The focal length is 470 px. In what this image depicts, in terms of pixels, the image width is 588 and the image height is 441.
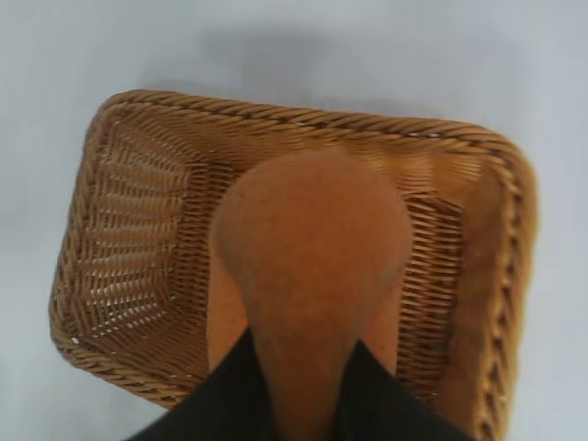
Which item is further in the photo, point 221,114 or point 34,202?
point 34,202

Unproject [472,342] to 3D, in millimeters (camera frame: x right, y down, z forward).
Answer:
(88, 66, 238)

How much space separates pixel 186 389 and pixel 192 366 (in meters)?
0.023

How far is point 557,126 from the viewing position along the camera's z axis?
0.959 ft

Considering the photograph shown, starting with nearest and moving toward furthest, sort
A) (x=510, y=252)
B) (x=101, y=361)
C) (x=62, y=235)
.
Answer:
(x=510, y=252)
(x=101, y=361)
(x=62, y=235)

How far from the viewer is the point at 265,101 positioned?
0.367 m

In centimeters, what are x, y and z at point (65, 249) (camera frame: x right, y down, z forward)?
(-15.5, 2.6, 31.9)

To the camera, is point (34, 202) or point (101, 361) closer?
point (101, 361)

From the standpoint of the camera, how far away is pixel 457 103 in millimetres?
315

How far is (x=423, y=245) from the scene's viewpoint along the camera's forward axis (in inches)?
12.05

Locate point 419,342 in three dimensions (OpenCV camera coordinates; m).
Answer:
(0.077, 0.083, 0.300)

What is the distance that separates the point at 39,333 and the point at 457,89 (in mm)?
399

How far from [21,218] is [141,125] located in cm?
20.1

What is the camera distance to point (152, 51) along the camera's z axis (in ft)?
1.358

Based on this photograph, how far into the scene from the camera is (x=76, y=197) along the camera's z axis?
319 mm

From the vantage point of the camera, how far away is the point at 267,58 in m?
0.371

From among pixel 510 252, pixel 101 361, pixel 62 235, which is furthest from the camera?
pixel 62 235

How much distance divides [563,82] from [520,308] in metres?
0.161

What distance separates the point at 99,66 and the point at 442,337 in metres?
0.370

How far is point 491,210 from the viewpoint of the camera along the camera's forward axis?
0.243 m

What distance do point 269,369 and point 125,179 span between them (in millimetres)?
286

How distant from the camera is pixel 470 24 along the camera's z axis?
31.9 centimetres

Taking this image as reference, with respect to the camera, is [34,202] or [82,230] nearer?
[82,230]
